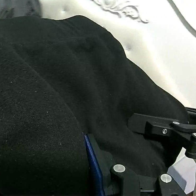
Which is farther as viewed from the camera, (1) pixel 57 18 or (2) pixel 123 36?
(1) pixel 57 18

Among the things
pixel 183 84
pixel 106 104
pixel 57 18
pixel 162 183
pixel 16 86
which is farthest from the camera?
pixel 57 18

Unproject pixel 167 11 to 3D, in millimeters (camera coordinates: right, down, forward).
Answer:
(285, -315, 515)

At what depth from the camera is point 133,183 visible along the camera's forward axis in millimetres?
71

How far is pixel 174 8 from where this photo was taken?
49.4cm

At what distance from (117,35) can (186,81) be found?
0.333 m

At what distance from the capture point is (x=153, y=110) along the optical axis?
180 millimetres

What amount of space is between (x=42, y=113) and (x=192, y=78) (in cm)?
60.9

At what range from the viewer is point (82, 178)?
8.3 cm

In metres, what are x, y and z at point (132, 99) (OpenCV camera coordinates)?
(0.038, 0.002, 0.173)

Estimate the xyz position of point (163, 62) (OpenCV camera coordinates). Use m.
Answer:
(0.260, -0.132, 0.587)

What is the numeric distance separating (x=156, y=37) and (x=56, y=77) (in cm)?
54.8

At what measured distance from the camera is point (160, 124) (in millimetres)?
172

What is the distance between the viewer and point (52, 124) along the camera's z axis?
92 mm

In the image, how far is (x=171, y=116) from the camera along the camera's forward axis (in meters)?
0.198

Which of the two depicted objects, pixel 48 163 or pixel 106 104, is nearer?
pixel 48 163

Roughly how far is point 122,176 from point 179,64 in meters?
0.589

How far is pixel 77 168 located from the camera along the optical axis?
8.6 centimetres

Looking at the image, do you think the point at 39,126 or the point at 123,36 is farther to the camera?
the point at 123,36

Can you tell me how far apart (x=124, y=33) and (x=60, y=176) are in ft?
2.089

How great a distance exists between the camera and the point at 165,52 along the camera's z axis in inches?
22.51

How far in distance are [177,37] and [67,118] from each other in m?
0.589

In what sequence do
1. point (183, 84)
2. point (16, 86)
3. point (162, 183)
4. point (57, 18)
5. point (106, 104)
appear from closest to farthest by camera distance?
1. point (162, 183)
2. point (16, 86)
3. point (106, 104)
4. point (183, 84)
5. point (57, 18)
